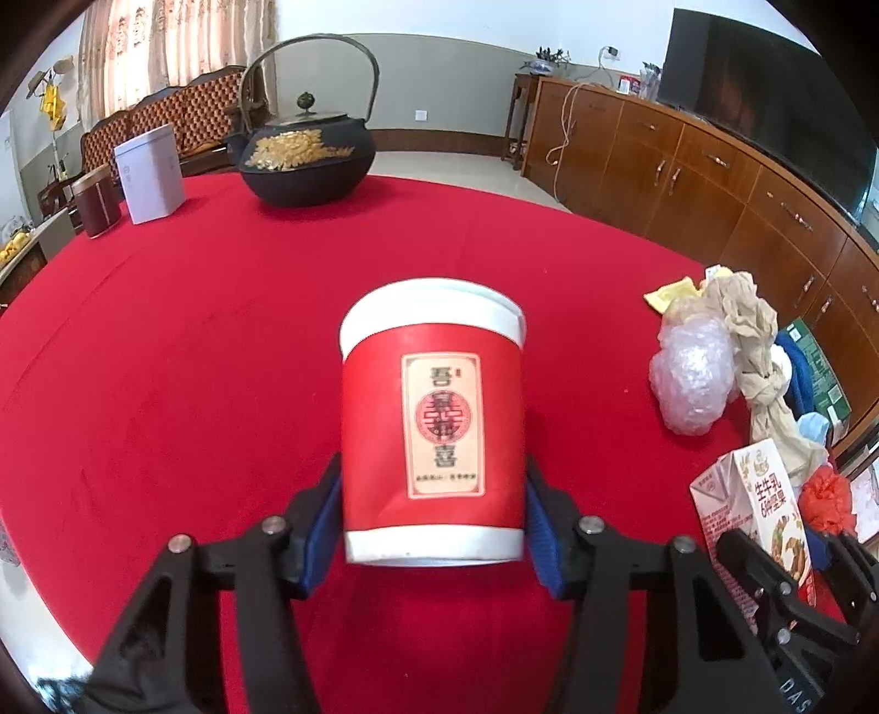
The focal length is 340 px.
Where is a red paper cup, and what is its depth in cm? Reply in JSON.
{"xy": [432, 350], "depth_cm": 9.3}
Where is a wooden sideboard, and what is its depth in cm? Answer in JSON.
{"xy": [648, 169], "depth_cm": 98.3}
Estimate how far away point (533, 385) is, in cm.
17.0
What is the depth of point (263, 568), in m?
0.059
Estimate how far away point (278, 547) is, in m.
0.068
